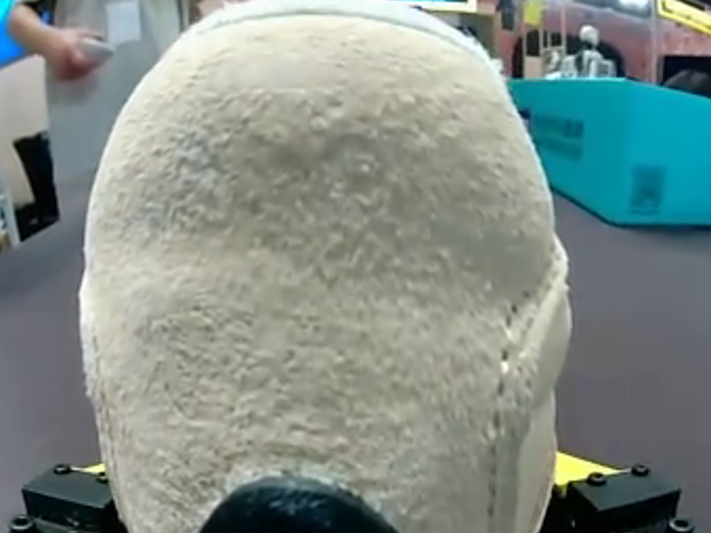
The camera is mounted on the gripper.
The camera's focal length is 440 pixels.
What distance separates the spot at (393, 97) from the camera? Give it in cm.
About 5.0 cm
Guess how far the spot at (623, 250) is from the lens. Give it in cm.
About 30.9 cm
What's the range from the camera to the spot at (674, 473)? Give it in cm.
About 11.2 cm
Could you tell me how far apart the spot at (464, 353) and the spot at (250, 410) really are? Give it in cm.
About 2.6 cm
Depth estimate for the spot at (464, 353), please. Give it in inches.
About 2.0 in
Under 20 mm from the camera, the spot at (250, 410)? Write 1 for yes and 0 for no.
0
